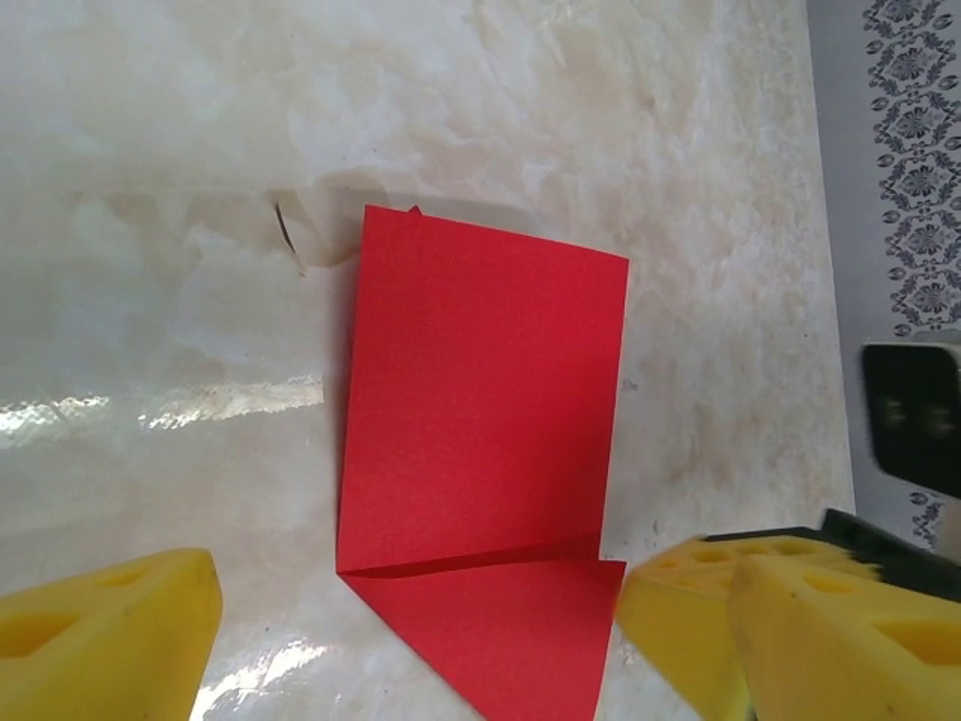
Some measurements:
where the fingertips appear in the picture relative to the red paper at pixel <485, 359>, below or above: Below.
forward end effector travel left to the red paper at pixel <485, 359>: 9 cm.
